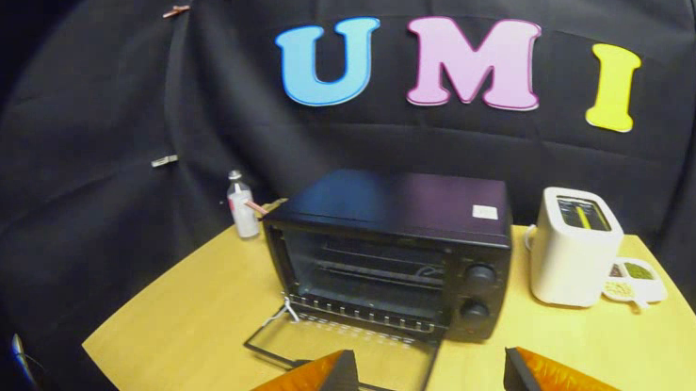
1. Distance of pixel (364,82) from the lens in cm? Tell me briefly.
Measured from the camera, pixel (364,82) is 82.7 centimeters away.
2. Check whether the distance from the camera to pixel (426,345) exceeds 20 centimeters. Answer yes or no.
Yes.
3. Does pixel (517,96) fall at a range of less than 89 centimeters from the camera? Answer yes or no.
Yes.
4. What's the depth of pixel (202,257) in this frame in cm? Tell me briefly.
From where the picture was taken, pixel (202,257) is about 72.1 centimeters away.
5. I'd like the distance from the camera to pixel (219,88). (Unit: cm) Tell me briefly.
The depth of pixel (219,88) is 93.3 centimeters.
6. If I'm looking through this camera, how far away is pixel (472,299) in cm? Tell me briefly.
The estimated depth of pixel (472,299) from the camera is 32.9 centimeters.
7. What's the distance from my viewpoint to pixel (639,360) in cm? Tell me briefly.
From the lens, pixel (639,360) is about 21.5 centimeters away.
